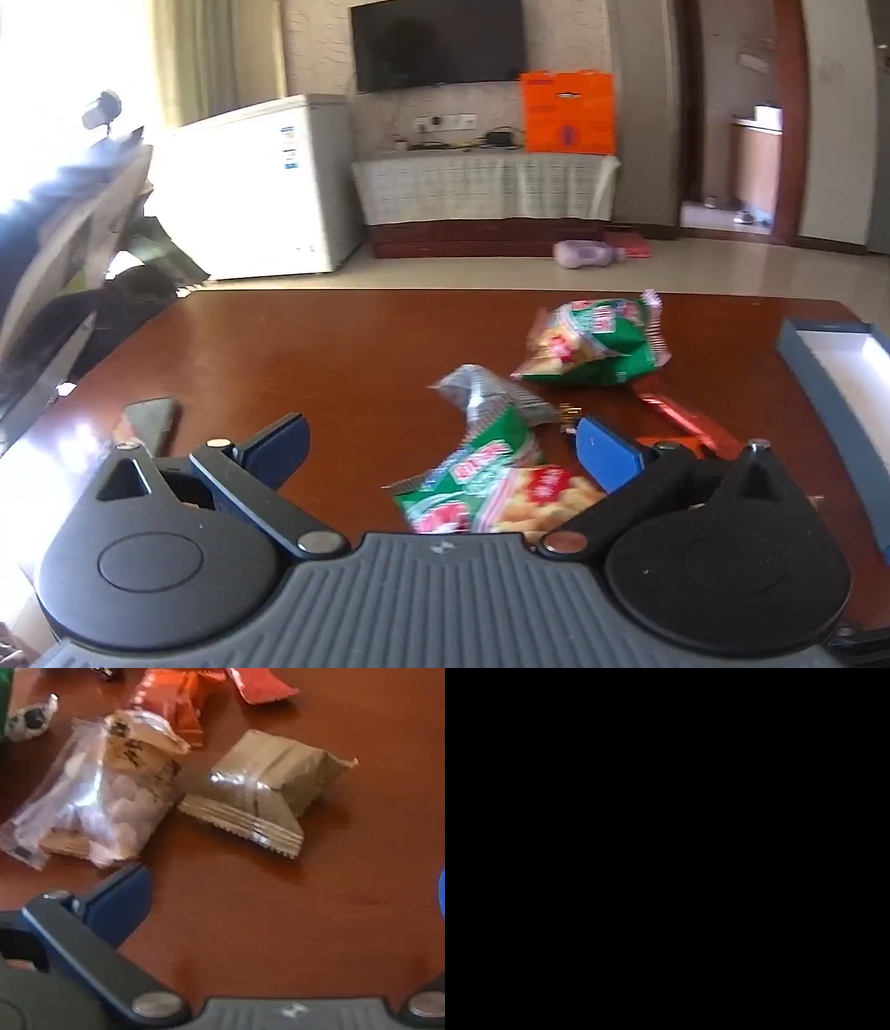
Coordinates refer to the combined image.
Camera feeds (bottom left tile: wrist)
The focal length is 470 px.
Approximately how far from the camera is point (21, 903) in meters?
0.213

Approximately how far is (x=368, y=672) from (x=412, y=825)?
0.441 feet

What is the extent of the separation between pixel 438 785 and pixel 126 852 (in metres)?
0.157

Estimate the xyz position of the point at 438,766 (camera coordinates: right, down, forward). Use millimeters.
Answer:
(113, -41, 227)

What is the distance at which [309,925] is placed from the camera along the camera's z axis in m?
0.186

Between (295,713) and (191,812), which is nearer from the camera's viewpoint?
(191,812)

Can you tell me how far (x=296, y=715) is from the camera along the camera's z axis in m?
0.268

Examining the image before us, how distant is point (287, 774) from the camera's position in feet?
0.642

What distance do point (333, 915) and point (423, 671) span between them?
198mm

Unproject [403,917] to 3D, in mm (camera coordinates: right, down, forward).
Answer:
(72, 30, 180)

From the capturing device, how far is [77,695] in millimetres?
316

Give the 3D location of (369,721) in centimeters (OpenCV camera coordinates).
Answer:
(8.5, -7.4, 25.7)

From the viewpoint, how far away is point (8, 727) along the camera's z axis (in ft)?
0.956

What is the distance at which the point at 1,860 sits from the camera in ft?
0.755

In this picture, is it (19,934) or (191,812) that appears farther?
(191,812)

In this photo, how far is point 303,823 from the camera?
0.218m

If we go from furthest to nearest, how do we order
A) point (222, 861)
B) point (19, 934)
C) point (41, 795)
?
point (41, 795)
point (222, 861)
point (19, 934)

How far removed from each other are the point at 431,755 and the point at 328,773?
68mm

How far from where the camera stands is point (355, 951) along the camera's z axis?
6.91 inches

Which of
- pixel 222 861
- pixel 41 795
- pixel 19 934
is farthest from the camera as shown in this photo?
pixel 41 795

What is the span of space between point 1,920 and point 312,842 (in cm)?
15.2

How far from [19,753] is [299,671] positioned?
0.197 m

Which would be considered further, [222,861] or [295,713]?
[295,713]
